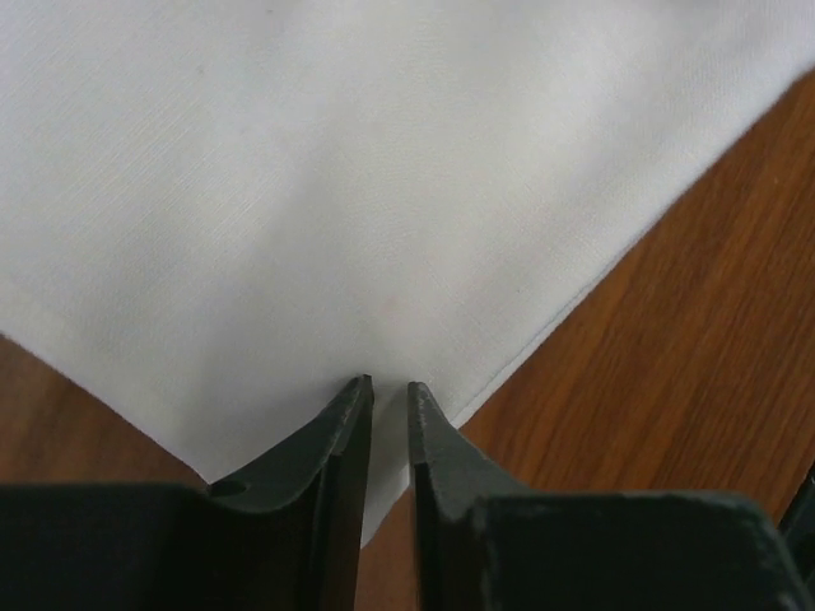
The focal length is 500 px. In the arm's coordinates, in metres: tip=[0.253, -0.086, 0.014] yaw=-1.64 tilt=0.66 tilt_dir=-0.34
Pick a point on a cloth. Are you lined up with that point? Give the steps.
Cloth: at (270, 200)
Going straight down, the gripper lands at: (386, 387)
Error right in the image ≈ -0.031 m
Error up in the image ≈ 0.056 m
Image right, in the arm's axes = (cos(yaw), sin(yaw)) = (cos(-1.64), sin(-1.64)) = (-0.069, -0.998)
Image up, in the arm's axes = (-sin(yaw), cos(yaw)) = (0.998, -0.069)
Move = error right × image right + error up × image up = -0.031 × (-0.069, -0.998) + 0.056 × (0.998, -0.069) = (0.058, 0.027) m
New position = tip + move = (0.253, -0.086) + (0.058, 0.027) = (0.311, -0.059) m
Length of the move = √(0.058² + 0.027²) = 0.064 m
Lined up (within 0.02 m)? 0.064 ≥ 0.02, so no
